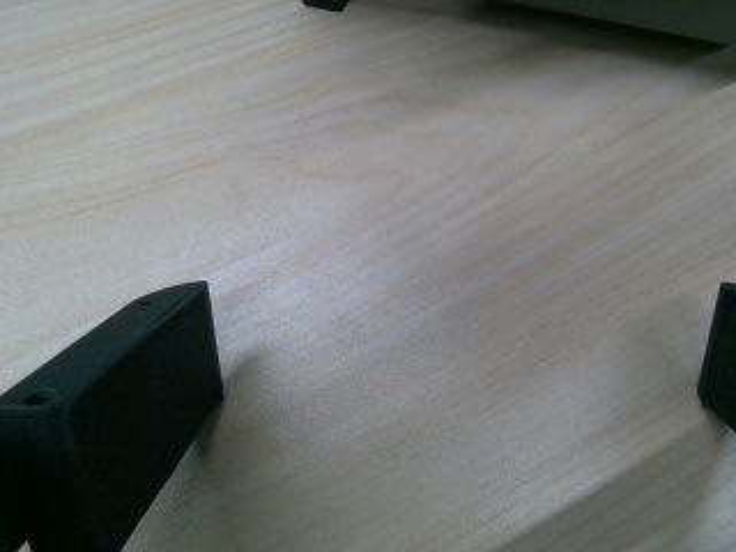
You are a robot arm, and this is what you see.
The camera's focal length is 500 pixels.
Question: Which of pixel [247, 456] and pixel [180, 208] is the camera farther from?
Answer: pixel [180, 208]

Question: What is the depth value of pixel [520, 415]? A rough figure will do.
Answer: 70 millimetres

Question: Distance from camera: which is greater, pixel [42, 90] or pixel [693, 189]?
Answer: pixel [42, 90]

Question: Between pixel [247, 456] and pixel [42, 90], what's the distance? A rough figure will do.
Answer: 90 millimetres

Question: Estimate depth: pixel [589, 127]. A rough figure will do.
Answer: 93 millimetres

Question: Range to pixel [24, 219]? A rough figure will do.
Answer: 93 millimetres

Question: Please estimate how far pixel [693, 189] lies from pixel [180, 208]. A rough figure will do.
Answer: 92 millimetres

